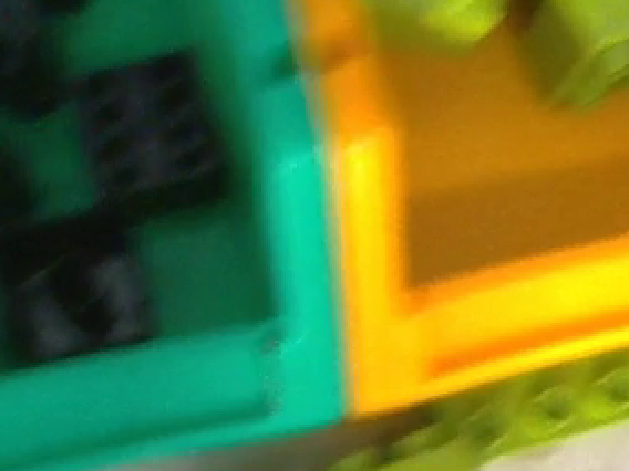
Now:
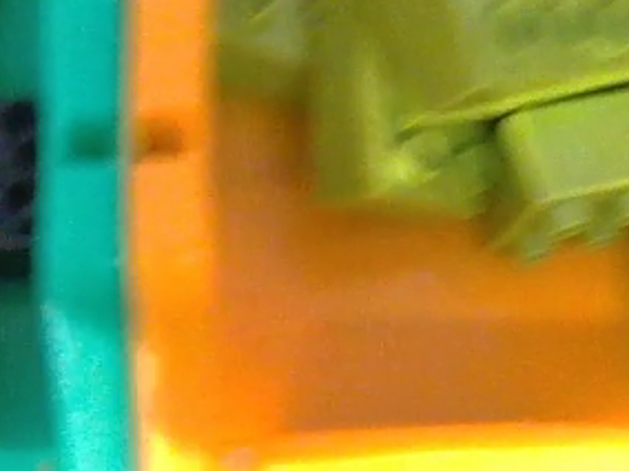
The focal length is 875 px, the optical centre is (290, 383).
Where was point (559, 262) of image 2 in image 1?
[617, 106]
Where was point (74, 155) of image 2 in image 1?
[273, 77]
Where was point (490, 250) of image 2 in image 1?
[550, 105]
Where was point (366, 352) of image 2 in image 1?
[471, 214]
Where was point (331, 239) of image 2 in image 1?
[421, 125]
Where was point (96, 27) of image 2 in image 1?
out of view
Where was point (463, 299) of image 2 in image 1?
[543, 154]
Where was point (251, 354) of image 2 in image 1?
hidden
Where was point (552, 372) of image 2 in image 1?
out of view
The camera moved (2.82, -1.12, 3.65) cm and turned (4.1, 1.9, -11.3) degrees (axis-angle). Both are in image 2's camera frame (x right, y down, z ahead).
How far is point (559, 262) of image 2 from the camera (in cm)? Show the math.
In image 1: (617, 106)
Lens distortion: small
Without the rotation = (617, 106) rotated by (-4.1, -1.9, 11.3) degrees = (620, 240)
Disparity in x = 620 - 559 = 61 px
Pixels from centre = 620 - 290 = 330 px
Depth = (focal length * move right - pixels from centre * move ahead) / disparity = (875 * 2.82 - 330 * 3.65) / 61 = (2467.5 - 1204.5) / 61 = 1263 / 61 = 20.7 cm
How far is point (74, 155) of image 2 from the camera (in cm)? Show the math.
In image 1: (273, 77)
Lens distortion: small
Without the rotation = (273, 77) rotated by (-4.1, -1.9, 11.3) degrees = (298, 145)
Disparity in x = 298 - 74 = 224 px
Pixels from centre = 298 - 290 = 8 px
Depth = (focal length * move right - pixels from centre * move ahead) / disparity = (875 * 2.82 - 8 * 3.65) / 224 = (2467.5 - 29.2) / 224 = 2438.3 / 224 = 10.9 cm
